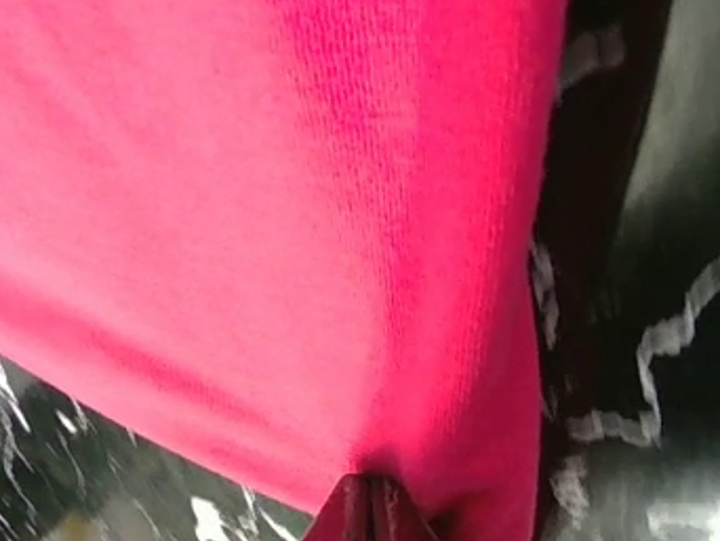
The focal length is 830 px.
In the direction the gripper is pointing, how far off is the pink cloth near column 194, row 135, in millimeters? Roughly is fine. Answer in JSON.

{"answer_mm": 25}

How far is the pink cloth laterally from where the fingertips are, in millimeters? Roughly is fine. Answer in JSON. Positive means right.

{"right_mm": -25}

